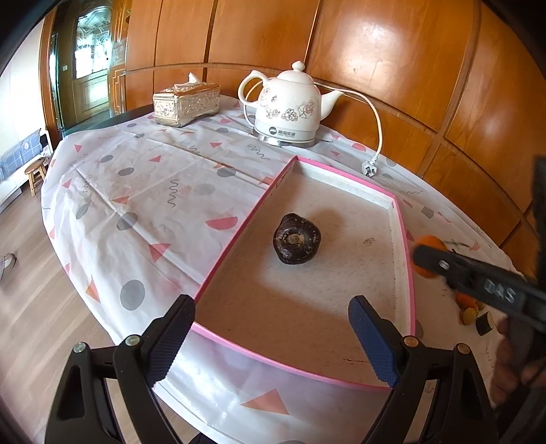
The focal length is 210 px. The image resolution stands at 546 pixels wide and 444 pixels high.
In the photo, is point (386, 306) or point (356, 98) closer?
point (386, 306)

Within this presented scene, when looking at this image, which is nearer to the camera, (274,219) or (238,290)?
(238,290)

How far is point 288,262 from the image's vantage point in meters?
0.20

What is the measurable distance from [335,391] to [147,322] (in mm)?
168

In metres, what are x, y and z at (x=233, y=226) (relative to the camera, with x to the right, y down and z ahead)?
(-0.043, -0.013, 0.237)

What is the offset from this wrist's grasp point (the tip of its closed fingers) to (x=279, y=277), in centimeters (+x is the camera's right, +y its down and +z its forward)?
(0.9, 0.3, 6.7)

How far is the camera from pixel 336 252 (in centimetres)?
23.2

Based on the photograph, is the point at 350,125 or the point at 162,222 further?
the point at 350,125

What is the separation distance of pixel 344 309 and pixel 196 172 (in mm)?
283

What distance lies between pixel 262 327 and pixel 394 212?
0.26 metres

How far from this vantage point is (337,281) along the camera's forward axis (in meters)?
0.20

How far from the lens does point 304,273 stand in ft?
0.67

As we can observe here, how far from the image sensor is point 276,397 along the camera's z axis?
0.13 metres

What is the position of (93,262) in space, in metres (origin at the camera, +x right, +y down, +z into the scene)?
(-0.197, 0.028, 0.170)

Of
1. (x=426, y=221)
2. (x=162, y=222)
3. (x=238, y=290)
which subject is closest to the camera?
(x=238, y=290)

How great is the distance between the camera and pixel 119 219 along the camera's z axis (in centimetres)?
21.2

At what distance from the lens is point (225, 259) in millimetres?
175

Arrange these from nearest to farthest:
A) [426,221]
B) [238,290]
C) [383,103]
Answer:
[238,290] → [426,221] → [383,103]

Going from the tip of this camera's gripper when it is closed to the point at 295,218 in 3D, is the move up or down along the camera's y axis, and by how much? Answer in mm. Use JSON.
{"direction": "up", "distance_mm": 54}

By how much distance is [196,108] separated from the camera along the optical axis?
1.479ft

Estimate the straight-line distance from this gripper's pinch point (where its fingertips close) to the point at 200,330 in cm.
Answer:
5.8

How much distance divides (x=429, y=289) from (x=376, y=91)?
1.469 ft

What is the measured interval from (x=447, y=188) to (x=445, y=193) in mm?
19

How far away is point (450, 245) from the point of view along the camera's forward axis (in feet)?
1.00

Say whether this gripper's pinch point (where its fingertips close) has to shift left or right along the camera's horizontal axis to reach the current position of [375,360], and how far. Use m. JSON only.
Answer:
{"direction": "right", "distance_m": 0.045}

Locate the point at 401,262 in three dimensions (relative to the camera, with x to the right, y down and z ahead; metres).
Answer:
(0.159, 0.030, 0.218)

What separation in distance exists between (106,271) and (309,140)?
453mm
